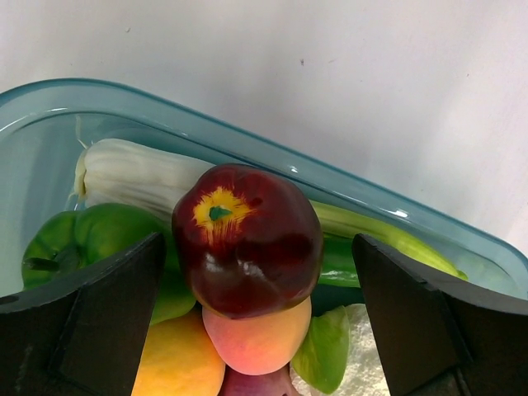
Where in the image do you see a green pepper, and how far from the camera (in meters)? column 91, row 239, 0.153 m
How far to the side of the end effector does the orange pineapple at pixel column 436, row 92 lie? not in the image
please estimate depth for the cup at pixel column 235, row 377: cup not visible
